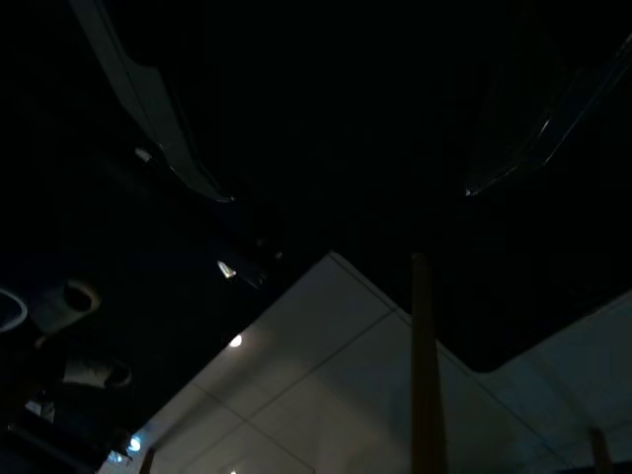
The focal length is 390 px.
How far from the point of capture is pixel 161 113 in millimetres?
73

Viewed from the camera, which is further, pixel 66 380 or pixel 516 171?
pixel 66 380

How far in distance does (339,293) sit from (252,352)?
288mm

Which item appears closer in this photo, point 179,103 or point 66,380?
point 179,103

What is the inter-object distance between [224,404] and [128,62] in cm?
117.3

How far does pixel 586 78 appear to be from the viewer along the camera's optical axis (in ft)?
0.22

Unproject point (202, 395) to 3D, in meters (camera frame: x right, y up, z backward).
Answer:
(-0.328, -0.438, -1.104)

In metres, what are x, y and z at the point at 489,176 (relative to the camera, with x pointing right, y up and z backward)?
(0.042, 0.016, -0.101)

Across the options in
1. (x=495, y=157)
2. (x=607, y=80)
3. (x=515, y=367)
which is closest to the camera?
(x=607, y=80)

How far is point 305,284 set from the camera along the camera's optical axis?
0.90 meters

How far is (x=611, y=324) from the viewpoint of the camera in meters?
0.85

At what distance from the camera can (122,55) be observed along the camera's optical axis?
6.5cm

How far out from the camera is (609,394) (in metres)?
0.93

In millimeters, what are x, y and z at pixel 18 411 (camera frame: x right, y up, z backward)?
(-707, -405, -921)

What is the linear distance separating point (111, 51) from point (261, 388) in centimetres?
108.8

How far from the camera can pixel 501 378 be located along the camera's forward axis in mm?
945

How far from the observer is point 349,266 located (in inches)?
34.25

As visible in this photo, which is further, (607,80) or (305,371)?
(305,371)

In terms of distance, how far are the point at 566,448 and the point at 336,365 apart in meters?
0.63

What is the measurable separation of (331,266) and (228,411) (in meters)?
0.56

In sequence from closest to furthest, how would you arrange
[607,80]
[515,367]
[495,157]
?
1. [607,80]
2. [495,157]
3. [515,367]

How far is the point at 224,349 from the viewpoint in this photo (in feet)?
3.33

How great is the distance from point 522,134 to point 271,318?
90.9 centimetres
